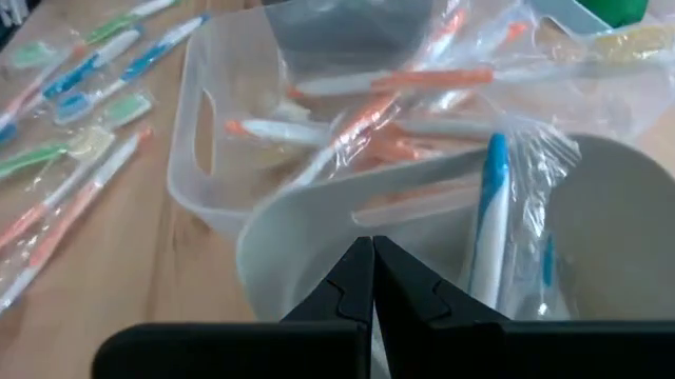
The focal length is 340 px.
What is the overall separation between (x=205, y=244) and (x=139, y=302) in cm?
4.4

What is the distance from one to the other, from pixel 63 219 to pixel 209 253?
10.8 centimetres

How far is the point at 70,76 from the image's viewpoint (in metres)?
0.314

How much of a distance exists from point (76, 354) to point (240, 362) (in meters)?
0.195

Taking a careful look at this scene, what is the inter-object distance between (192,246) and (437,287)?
0.563 ft

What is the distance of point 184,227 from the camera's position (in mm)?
210

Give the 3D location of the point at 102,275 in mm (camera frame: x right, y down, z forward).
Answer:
(-140, 50, 195)

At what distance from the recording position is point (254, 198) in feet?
0.708

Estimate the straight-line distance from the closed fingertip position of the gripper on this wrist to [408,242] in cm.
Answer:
4.1

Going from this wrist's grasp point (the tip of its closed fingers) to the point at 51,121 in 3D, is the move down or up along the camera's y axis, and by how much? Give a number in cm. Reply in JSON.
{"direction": "up", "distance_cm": 7.5}

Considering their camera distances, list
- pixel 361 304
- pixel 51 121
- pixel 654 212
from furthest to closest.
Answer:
pixel 51 121
pixel 654 212
pixel 361 304

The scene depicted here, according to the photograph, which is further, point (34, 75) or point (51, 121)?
point (34, 75)

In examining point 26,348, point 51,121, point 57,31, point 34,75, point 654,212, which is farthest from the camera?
point 57,31

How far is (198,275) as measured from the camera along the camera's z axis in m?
0.189

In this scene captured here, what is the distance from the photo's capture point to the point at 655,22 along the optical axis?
0.284 metres

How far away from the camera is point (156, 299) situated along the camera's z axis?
7.21 inches

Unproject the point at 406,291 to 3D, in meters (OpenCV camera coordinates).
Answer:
(0.012, 0.020, 0.068)

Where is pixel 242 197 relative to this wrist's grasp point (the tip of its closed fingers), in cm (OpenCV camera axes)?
(-7.6, -1.3, 10.9)

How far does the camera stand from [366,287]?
0.226ft

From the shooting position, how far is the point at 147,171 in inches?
9.52

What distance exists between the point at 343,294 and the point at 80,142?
283mm

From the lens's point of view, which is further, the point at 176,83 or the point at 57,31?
the point at 57,31

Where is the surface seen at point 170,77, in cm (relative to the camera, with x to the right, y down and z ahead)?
(-16.0, -10.3, 31.0)

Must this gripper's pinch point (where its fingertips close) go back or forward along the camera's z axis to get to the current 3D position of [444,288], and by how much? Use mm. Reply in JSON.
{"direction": "back", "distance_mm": 41}

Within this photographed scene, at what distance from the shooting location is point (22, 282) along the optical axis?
0.195m

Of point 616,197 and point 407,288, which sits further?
point 616,197

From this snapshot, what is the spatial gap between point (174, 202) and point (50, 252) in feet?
0.250
